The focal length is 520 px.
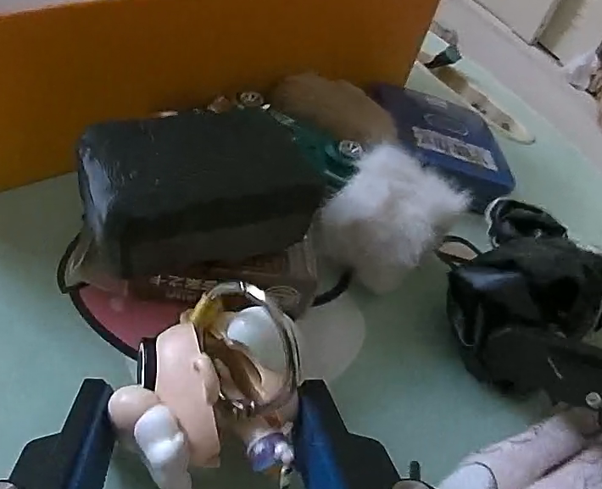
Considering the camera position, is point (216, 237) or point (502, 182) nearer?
point (216, 237)

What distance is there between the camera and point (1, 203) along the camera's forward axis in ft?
0.51

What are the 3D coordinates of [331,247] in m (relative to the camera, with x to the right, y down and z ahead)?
(0.010, 0.001, 0.165)

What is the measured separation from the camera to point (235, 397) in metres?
0.10

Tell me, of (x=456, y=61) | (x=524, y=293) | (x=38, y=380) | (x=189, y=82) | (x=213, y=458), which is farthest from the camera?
(x=456, y=61)

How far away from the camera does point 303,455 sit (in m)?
0.10

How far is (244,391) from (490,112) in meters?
0.29

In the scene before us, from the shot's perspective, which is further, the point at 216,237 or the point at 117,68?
the point at 117,68

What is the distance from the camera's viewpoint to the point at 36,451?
0.252 ft

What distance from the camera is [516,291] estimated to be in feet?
0.50

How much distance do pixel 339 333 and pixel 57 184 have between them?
11.0 centimetres

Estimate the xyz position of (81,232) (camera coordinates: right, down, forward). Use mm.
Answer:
(-70, -4, 157)

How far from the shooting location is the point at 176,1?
0.16m

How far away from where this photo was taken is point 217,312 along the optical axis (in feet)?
0.38

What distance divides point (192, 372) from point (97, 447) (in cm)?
2.5

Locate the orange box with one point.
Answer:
(152, 102)

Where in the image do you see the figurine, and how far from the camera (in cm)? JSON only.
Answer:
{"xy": [203, 416], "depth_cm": 9.8}

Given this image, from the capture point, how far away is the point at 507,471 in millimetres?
126

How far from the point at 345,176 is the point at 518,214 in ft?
0.22
